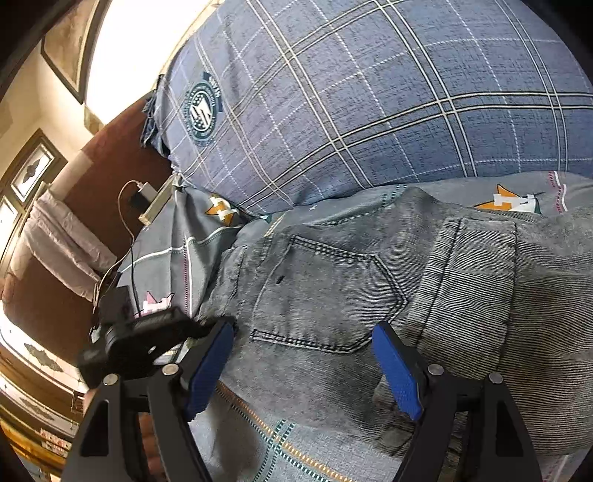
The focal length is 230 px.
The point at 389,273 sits 0.19 m from the camera.
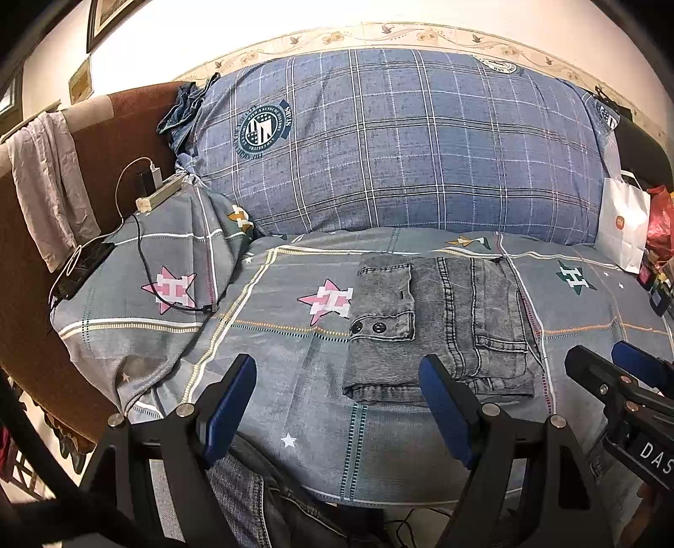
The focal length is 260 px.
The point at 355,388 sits 0.25 m from the camera.
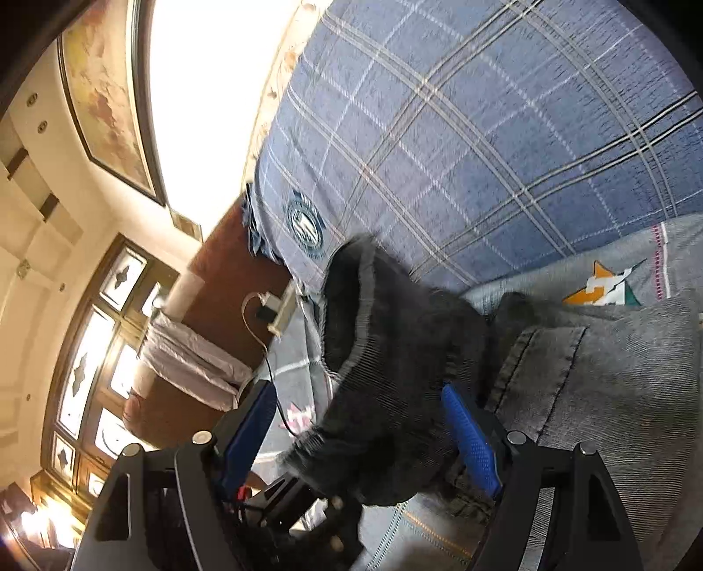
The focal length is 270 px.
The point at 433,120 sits 0.24 m from the camera.
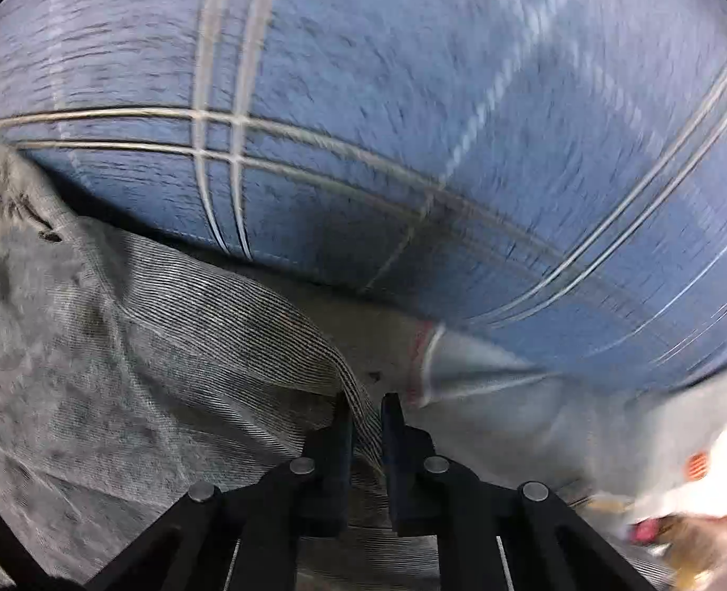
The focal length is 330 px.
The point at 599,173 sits 0.09 m from the camera.
